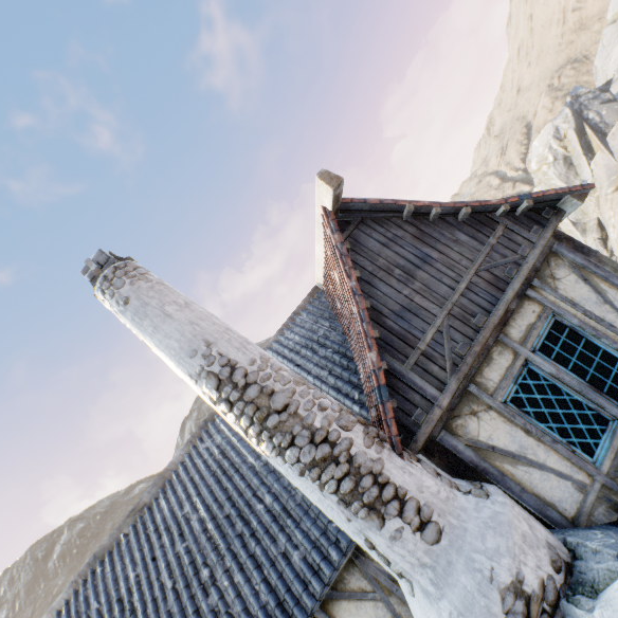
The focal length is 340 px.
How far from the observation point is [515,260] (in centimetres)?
488

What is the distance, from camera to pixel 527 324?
4.74 m

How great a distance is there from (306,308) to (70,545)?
105 meters

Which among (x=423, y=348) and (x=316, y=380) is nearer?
(x=423, y=348)

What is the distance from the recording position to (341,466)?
11.9ft

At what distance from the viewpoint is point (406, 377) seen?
14.2 ft

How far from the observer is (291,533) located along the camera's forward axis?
461 cm

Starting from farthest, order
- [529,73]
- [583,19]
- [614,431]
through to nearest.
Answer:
[529,73]
[583,19]
[614,431]

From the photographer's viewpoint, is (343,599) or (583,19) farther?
(583,19)

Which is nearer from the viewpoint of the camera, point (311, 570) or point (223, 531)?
point (311, 570)

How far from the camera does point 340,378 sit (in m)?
5.88

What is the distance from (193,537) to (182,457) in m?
1.61

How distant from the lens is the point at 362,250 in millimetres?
5002

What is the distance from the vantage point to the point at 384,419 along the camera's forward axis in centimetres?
395

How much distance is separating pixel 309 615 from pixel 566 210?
21.3 feet

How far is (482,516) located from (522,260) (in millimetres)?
3477

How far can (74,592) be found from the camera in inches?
235

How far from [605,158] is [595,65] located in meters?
13.9

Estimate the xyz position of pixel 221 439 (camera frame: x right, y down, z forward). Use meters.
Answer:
(-1.64, 2.47, 6.41)

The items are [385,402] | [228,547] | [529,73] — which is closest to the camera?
[385,402]

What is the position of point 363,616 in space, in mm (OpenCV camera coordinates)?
(691, 3865, 4194)

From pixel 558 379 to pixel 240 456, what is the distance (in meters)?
5.05

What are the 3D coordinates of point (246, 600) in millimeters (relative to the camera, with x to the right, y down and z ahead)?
(-813, 3797, 4383)
